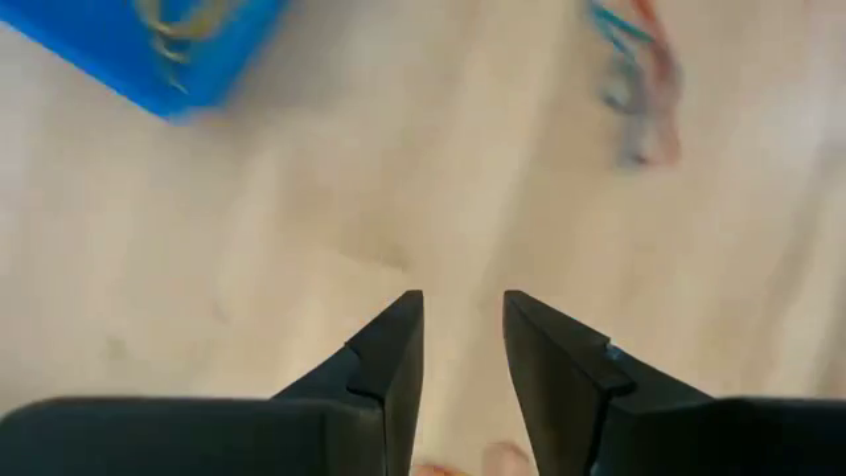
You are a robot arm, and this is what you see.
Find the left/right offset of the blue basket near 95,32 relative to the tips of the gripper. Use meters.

left: 0.168m

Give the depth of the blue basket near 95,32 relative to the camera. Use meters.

roughly 0.201m

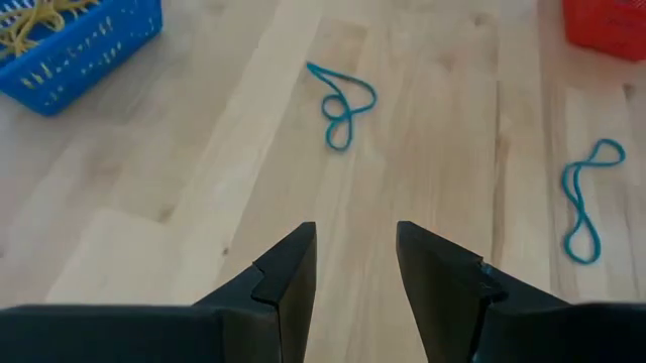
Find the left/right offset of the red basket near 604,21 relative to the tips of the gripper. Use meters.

right: 0.272m

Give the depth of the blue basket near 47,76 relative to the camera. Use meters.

roughly 0.220m

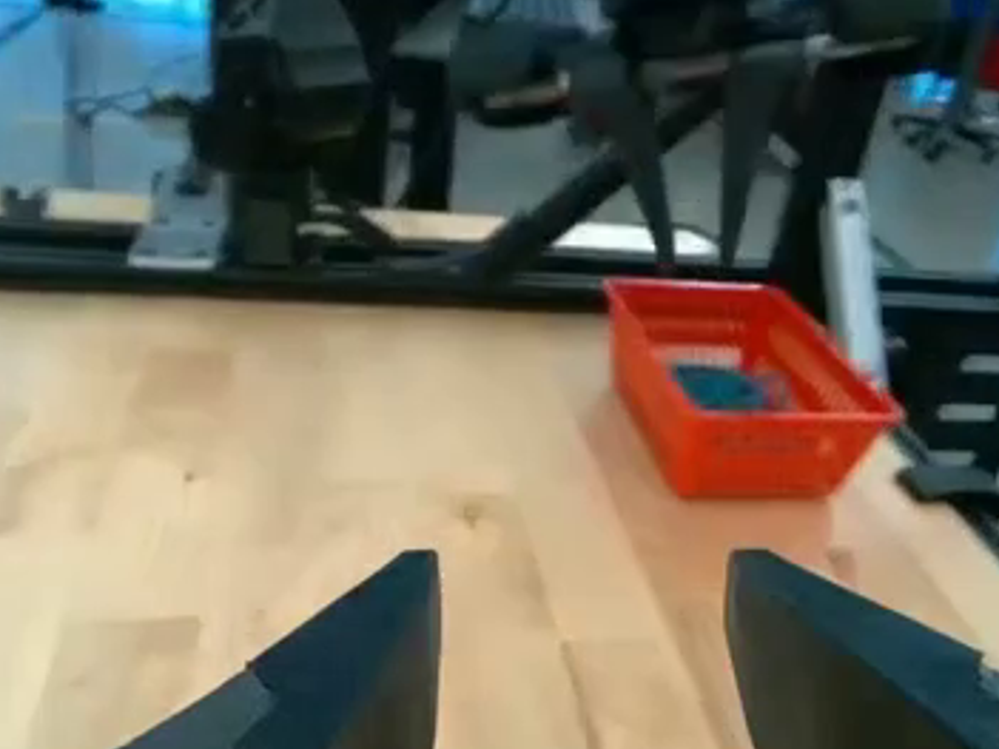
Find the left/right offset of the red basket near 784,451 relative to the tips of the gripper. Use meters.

right: 0.122m

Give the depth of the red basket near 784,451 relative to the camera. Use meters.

roughly 0.439m

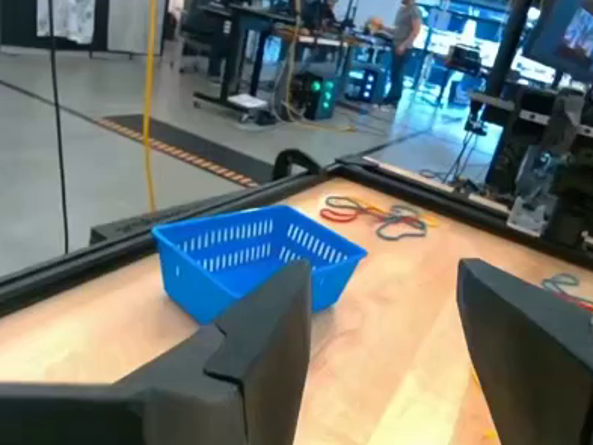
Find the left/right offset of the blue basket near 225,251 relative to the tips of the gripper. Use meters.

left: 0.115m

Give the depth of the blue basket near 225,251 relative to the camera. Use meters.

roughly 0.446m

